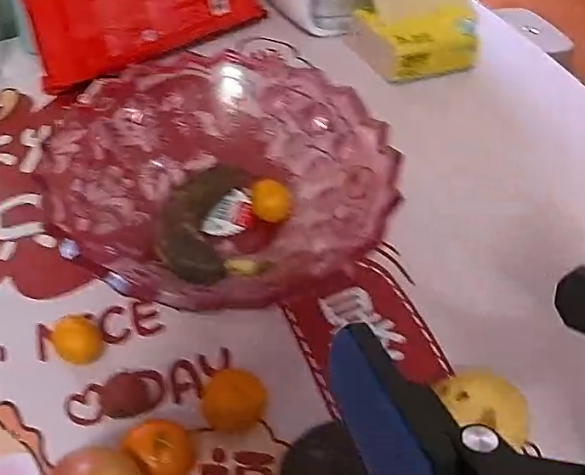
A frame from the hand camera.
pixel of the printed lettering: (x=185, y=383)
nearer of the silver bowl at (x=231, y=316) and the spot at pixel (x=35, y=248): Silver bowl not found
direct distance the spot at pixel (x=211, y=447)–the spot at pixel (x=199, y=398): 3.6 centimetres
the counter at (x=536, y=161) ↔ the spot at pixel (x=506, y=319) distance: 20.6 centimetres
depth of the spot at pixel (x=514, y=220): 45.8 centimetres
